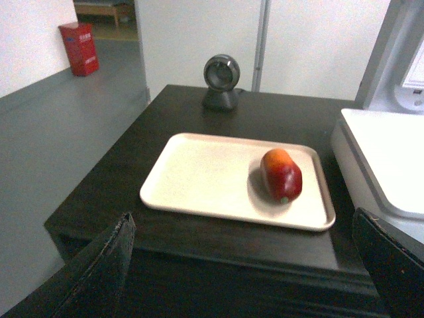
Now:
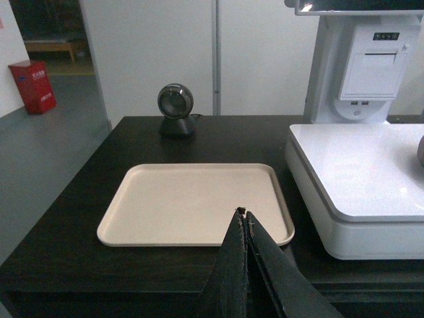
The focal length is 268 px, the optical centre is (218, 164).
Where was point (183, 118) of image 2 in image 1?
[227, 92]
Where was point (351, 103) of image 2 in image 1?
[414, 91]
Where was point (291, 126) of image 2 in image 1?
[342, 111]
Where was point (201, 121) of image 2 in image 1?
[244, 96]
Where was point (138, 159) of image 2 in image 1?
[180, 128]
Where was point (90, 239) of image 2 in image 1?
[133, 199]
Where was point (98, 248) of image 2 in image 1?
[140, 208]
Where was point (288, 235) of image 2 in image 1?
[328, 221]
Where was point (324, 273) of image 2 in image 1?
[362, 263]
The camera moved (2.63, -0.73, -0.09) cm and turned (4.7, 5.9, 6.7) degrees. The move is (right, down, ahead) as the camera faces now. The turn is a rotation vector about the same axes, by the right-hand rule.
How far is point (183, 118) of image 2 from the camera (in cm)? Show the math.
Match in image 1: (227, 92)
Lens distortion: small
Corrected for the turn = (227, 92) rotated by (-4.7, -5.9, -6.7) degrees = (192, 116)
Shift in x = 192 - 183 = 9 px, too small to triangulate
Depth by eye: about 70.1 cm
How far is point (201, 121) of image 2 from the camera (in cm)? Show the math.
Match in image 1: (244, 96)
Lens distortion: small
Corrected for the turn = (244, 96) rotated by (-4.7, -5.9, -6.7) degrees = (209, 118)
Shift in x = 209 - 201 = 8 px, too small to triangulate
Depth by eye: about 79.6 cm
